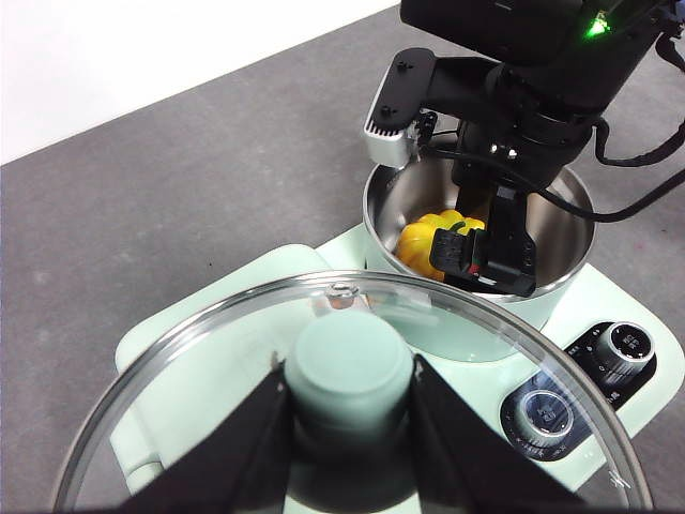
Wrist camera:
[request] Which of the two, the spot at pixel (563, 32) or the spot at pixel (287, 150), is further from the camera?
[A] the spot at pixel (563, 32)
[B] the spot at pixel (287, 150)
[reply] B
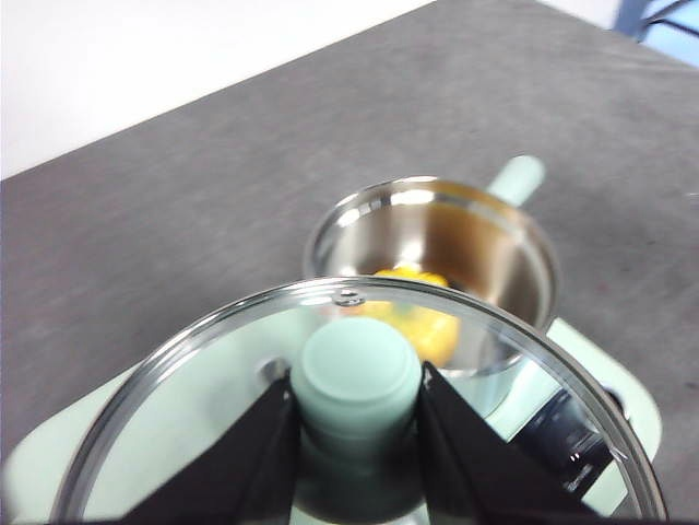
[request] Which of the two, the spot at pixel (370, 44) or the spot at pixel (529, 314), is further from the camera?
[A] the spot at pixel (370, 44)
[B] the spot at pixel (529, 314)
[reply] A
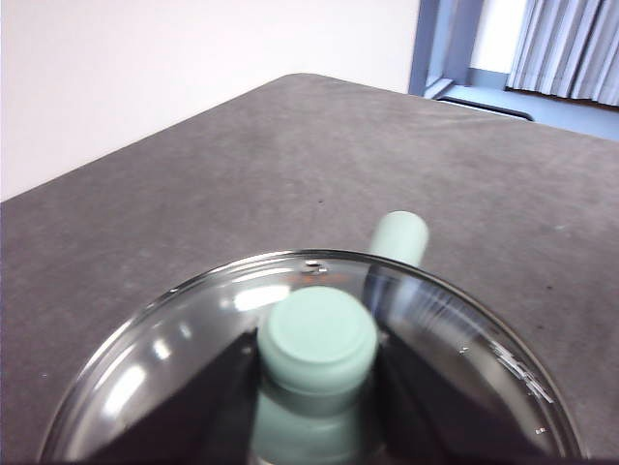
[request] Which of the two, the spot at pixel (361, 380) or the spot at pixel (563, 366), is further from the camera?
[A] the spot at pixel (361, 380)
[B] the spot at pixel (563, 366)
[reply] B
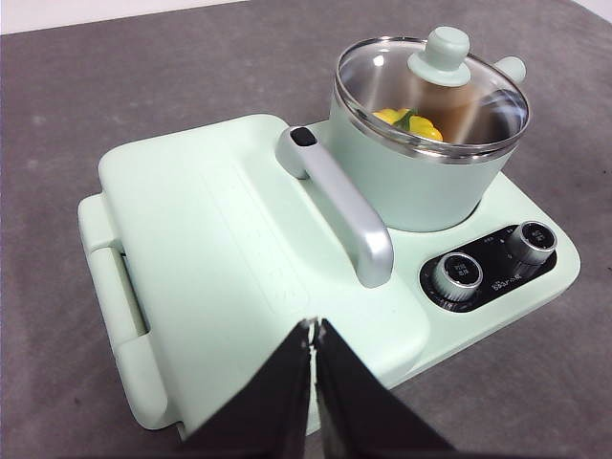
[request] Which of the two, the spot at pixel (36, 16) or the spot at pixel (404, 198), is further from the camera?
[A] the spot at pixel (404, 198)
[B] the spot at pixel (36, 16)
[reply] B
